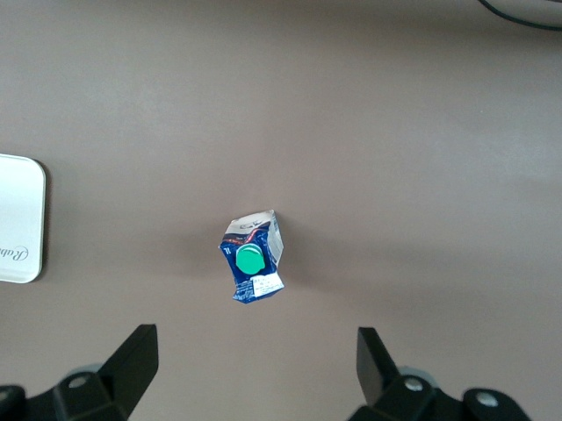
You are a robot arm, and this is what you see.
Question: distance the spot at [132, 287] and the spot at [74, 72]
Answer in cm. Number only.
Answer: 37.3

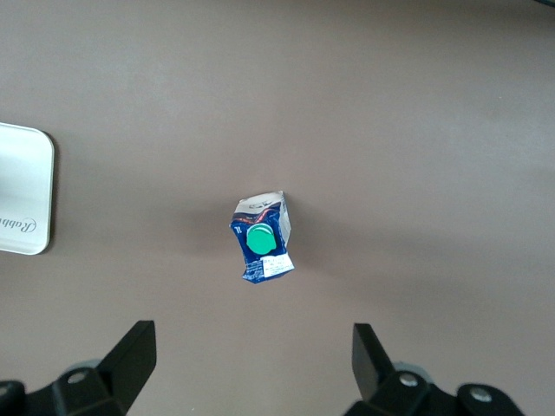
Question: distance the spot at [362, 268] and the spot at [499, 102]
Answer in cm. Number only.
Answer: 34.6

